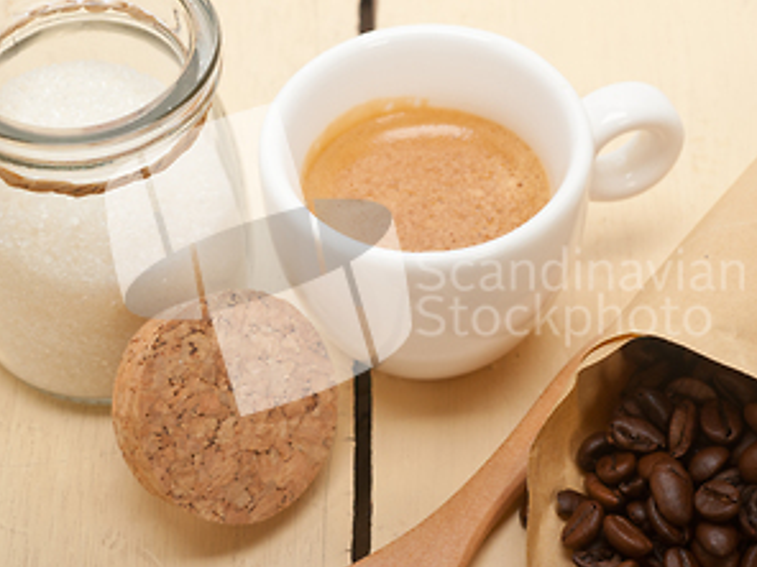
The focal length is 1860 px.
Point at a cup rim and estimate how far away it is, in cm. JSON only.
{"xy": [436, 31], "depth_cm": 39.5}
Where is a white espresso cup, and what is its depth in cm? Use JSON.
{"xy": [476, 277], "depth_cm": 36.3}
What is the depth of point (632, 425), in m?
0.379
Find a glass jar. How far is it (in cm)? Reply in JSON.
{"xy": [83, 154], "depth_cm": 34.8}
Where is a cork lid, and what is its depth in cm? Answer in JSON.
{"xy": [223, 412], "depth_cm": 38.0}
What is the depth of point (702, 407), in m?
0.383
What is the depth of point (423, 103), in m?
0.406
